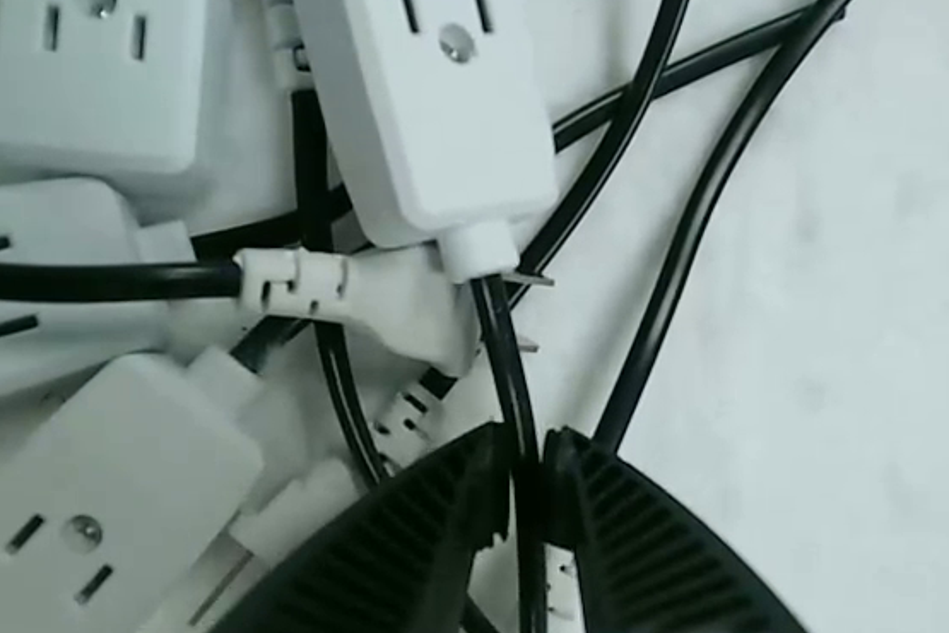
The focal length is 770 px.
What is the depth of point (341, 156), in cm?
12.1
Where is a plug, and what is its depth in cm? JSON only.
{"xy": [412, 28], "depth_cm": 11.4}
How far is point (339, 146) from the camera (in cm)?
12.0
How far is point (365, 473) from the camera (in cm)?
13.6
